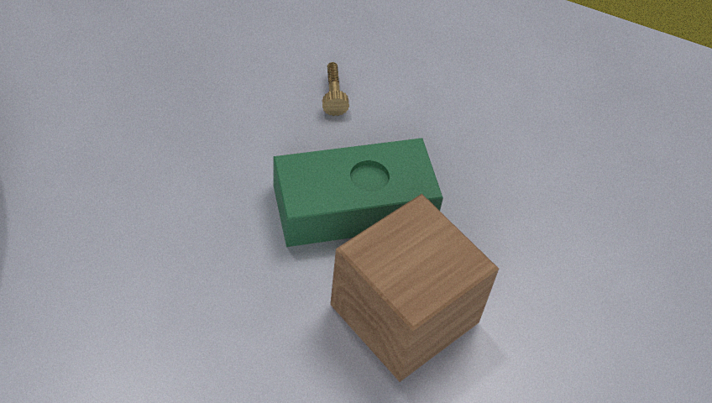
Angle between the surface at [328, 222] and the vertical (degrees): 0 degrees
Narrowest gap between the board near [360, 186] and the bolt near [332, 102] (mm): 34 millimeters
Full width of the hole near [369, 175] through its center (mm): 16 millimeters
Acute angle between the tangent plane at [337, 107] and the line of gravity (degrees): 0 degrees
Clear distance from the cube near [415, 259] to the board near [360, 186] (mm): 11 millimeters
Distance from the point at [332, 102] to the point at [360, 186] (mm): 54 millimeters
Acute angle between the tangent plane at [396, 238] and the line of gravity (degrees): 90 degrees
